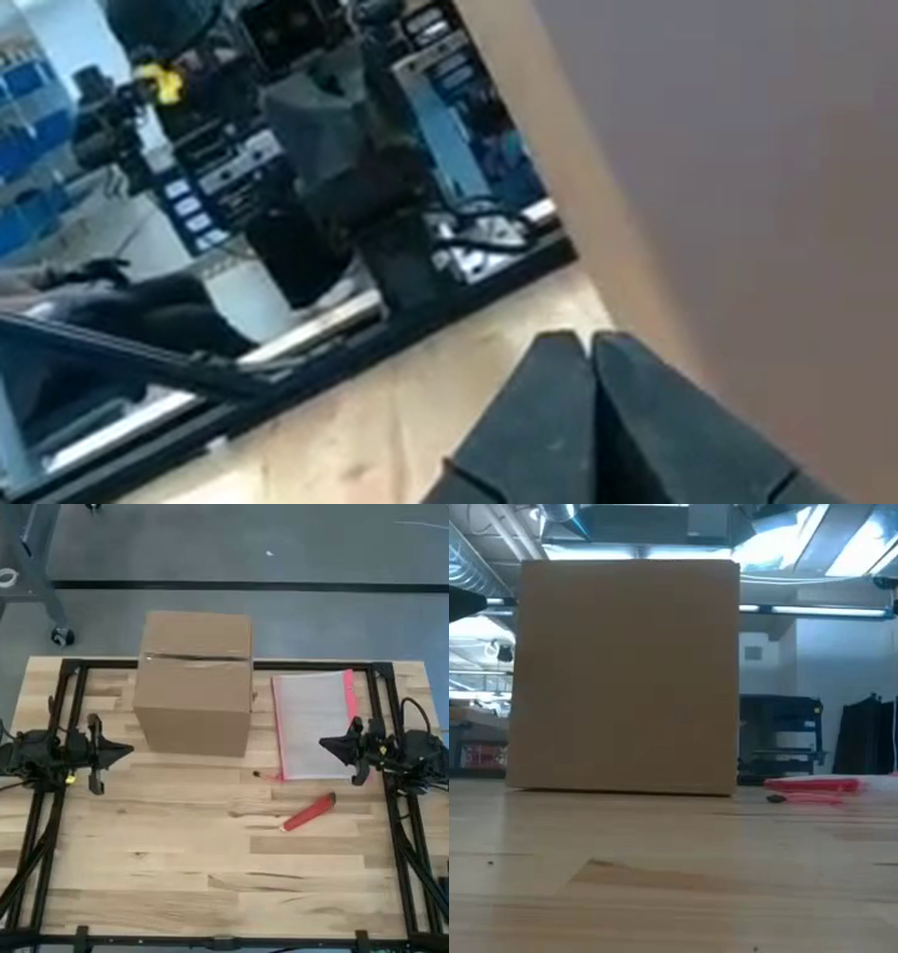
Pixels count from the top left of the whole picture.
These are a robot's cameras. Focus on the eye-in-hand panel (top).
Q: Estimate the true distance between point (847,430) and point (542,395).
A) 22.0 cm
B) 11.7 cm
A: A)
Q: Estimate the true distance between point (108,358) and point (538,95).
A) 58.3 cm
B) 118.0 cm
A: A)
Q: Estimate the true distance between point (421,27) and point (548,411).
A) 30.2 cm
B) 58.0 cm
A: B)
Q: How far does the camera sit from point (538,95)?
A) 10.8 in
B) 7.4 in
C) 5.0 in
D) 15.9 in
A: A)
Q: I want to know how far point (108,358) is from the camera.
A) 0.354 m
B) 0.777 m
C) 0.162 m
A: B)
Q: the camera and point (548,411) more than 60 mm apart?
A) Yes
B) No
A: A)
